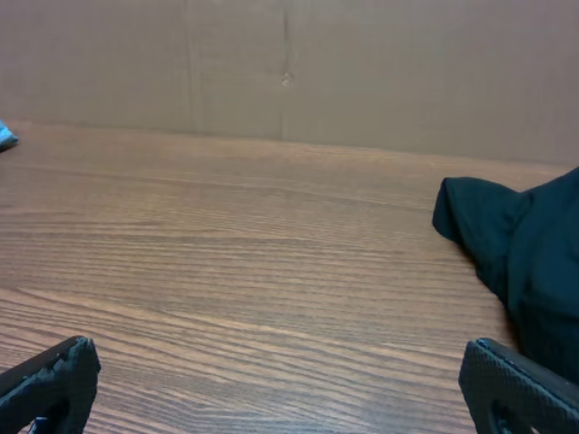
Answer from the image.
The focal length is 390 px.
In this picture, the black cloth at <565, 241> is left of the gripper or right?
That's right.
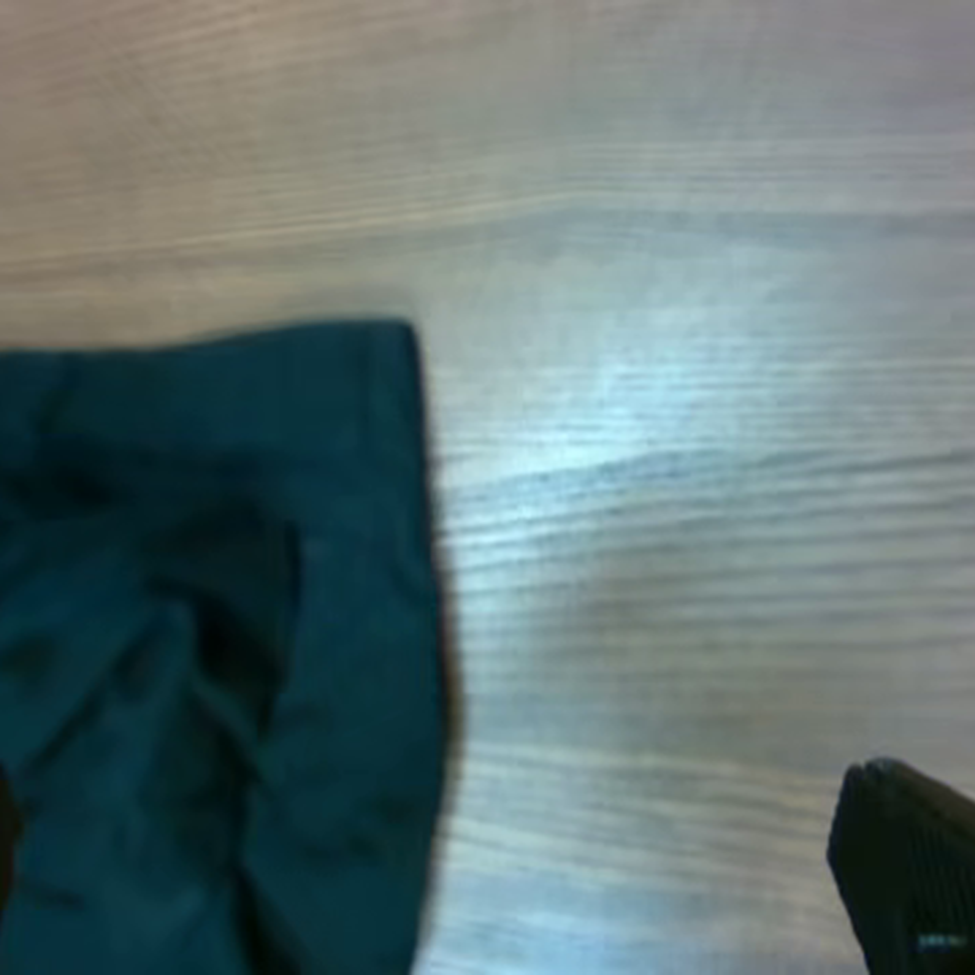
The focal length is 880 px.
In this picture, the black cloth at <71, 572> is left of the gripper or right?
That's left.
